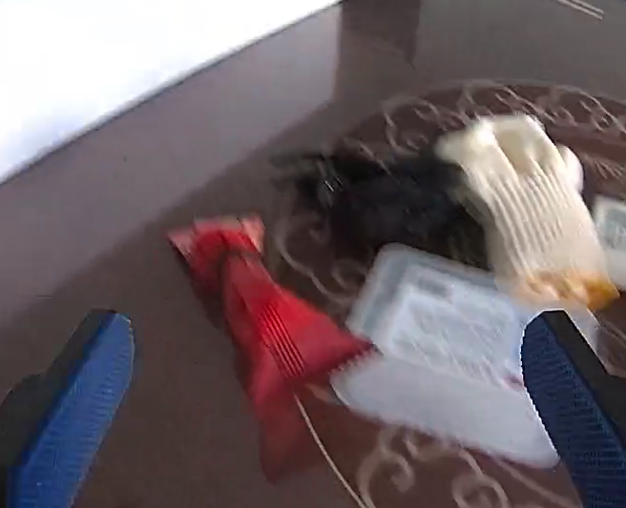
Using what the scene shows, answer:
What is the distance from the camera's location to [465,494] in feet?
0.62

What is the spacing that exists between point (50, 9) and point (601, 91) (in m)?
0.34

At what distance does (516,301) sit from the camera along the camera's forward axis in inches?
7.97

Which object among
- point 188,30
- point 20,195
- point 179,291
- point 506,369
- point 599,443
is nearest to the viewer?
point 599,443

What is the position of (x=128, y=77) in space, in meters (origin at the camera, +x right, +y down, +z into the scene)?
(-0.108, -0.100, 0.318)

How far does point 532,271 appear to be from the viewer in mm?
223

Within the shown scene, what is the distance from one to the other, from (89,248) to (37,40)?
0.11 meters

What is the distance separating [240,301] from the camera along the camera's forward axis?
0.638 ft

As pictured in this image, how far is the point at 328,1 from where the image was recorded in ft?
1.34

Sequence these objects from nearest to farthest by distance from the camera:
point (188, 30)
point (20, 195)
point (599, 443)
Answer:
point (599, 443), point (20, 195), point (188, 30)

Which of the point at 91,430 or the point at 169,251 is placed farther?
the point at 169,251

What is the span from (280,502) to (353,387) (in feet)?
0.16

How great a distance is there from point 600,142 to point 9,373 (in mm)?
329

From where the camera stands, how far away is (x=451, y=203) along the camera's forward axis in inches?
9.79

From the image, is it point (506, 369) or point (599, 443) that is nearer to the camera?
point (599, 443)

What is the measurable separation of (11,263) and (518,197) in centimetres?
22.7

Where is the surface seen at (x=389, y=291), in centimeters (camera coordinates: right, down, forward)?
(2.7, 1.3, 20.6)

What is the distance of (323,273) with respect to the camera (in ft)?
0.82

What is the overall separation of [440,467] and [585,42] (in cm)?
34.7

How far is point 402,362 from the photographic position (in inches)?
7.41

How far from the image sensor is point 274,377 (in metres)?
0.18

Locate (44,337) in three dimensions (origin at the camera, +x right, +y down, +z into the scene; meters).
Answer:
(-0.110, 0.038, 0.223)

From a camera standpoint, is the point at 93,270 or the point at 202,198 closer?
the point at 93,270
